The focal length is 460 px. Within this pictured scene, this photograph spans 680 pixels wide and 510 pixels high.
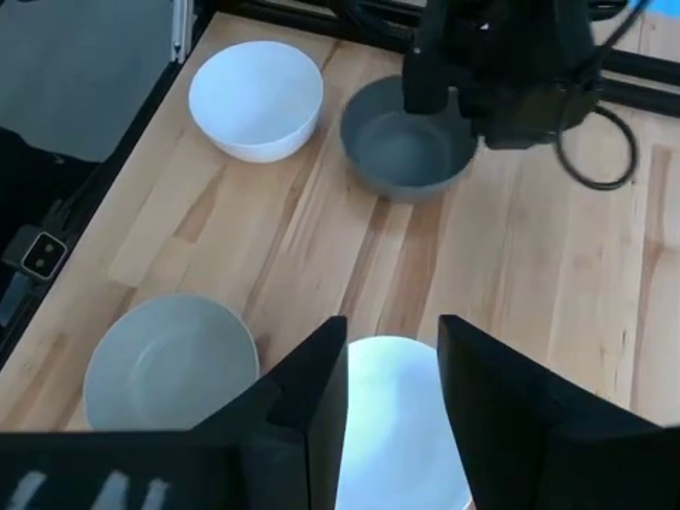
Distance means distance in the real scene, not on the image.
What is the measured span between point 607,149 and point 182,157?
53.1 cm

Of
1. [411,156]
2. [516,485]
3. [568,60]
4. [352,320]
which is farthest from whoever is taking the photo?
[411,156]

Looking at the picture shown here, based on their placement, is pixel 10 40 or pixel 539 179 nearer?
pixel 539 179

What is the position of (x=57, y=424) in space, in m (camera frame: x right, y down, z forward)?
(-0.280, 0.168, 0.458)

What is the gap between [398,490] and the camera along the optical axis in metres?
0.426

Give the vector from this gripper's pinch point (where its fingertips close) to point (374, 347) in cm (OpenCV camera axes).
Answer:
(2.0, 7.1, 33.3)

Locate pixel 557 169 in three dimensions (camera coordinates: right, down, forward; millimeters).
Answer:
(267, -105, 555)

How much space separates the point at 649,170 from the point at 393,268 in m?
0.345

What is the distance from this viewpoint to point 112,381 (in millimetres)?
441

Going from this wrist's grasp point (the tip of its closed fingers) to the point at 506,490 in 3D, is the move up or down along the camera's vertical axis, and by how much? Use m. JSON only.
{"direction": "down", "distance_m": 0.017}

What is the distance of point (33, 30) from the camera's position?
1.695m

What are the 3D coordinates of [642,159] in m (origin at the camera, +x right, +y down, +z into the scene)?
(0.376, -0.119, 0.557)

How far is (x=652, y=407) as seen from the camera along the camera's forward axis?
1.462 feet

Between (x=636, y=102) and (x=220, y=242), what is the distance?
0.558 m

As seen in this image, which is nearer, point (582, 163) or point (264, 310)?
point (264, 310)

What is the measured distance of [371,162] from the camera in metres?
0.535

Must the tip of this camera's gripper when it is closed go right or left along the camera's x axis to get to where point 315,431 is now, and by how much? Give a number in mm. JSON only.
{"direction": "left", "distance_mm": 17}

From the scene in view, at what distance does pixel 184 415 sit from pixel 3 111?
1609 mm

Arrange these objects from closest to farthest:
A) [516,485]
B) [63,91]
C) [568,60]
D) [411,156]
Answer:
[516,485] → [568,60] → [411,156] → [63,91]

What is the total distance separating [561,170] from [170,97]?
510 mm

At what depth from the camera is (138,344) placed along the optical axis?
0.462m

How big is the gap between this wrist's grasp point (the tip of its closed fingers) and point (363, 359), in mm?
347

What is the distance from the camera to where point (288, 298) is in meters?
0.501

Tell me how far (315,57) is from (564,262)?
0.421 meters

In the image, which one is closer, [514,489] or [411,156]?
[514,489]

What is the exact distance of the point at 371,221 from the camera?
1.754 feet

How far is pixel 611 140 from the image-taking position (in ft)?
1.871
